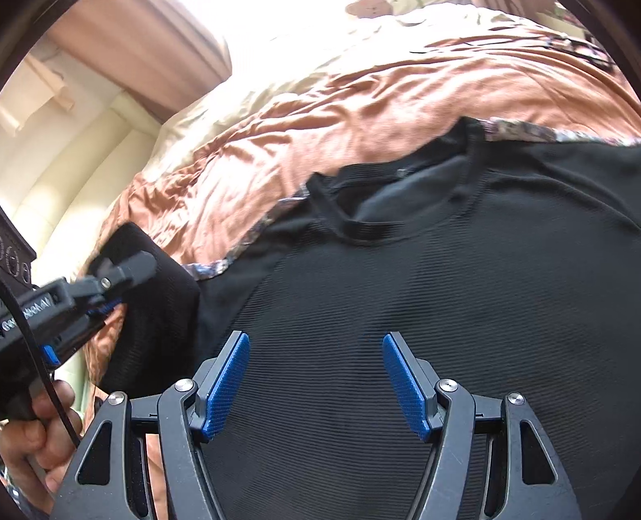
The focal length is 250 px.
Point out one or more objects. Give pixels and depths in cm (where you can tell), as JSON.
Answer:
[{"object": "black ribbed T-shirt", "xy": [442, 290], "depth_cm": 19.8}, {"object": "cream padded headboard", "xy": [72, 171]}]

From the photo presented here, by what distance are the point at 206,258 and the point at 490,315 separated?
16.64 inches

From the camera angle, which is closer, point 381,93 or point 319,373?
point 319,373

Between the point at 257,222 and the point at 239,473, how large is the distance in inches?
13.12

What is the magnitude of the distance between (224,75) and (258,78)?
40.2cm

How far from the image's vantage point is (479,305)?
0.174 m

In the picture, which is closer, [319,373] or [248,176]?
[319,373]

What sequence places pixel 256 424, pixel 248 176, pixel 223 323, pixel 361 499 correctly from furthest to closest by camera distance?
pixel 248 176, pixel 223 323, pixel 256 424, pixel 361 499

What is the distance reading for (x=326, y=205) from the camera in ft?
1.059

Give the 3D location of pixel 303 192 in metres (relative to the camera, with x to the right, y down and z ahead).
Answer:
(-0.023, -0.094, 0.358)

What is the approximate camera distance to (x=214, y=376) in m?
0.080

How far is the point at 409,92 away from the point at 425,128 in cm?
11.7

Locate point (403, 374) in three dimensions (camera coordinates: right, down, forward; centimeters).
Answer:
(3.1, 4.2, 8.7)

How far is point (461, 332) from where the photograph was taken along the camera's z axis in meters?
0.170

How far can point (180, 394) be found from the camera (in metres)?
0.067

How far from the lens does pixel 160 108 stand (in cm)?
111.3

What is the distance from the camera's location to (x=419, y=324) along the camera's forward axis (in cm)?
19.3

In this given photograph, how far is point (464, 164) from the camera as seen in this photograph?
246 millimetres
